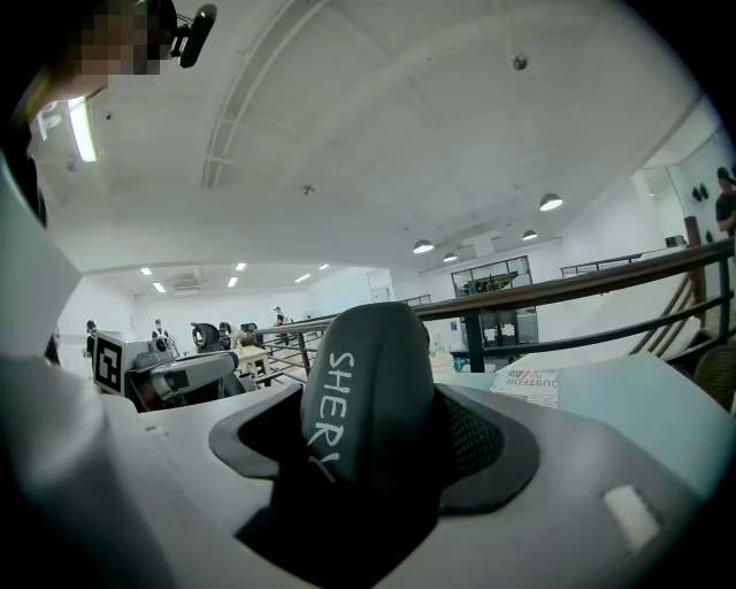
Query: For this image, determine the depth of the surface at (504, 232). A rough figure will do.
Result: Maybe 5.3 m.
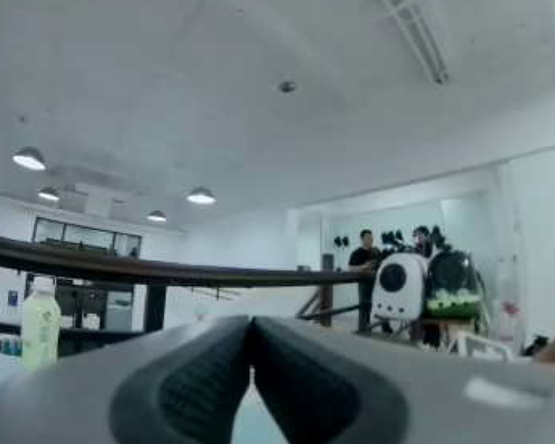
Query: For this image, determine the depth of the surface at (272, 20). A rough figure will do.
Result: Maybe 2.2 m.
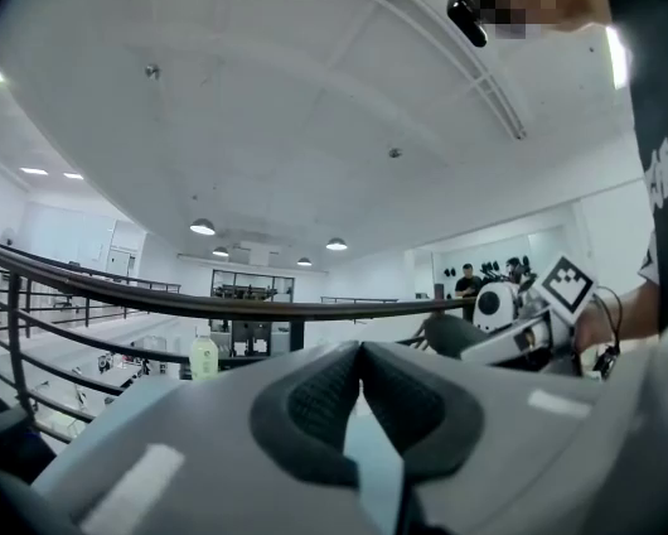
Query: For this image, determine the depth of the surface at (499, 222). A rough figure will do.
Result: Maybe 2.4 m.
